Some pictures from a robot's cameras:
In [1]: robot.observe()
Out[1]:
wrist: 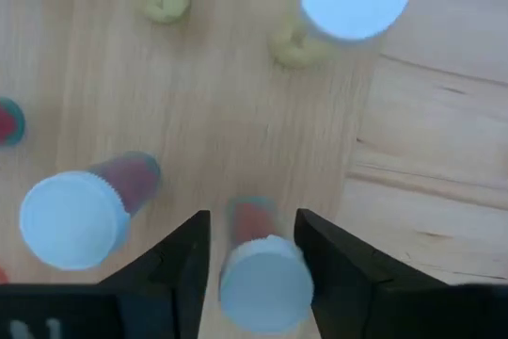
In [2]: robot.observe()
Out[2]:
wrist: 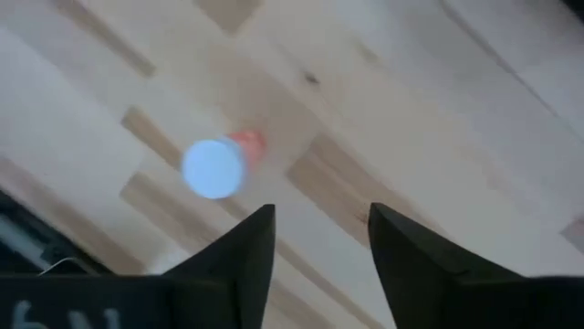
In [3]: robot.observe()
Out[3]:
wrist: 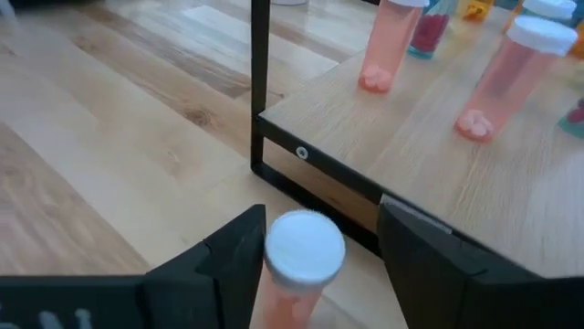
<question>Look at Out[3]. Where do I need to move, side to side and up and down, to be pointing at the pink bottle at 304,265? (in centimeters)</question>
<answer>0.8 centimeters to the left, 0.3 centimeters down</answer>
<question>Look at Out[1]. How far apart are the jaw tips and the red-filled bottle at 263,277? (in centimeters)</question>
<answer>approx. 3.1 centimeters</answer>
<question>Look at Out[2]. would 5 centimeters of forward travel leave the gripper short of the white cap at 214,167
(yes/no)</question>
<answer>no</answer>
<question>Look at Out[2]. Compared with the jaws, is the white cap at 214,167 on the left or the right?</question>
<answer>left</answer>
